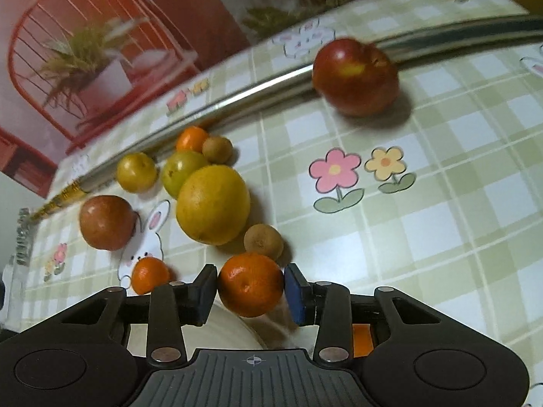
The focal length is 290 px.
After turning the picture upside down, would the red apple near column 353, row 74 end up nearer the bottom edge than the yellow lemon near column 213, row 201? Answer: Yes
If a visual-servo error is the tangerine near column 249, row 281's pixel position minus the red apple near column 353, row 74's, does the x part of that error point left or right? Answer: Left
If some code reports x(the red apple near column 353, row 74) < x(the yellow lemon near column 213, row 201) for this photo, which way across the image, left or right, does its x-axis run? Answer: Left
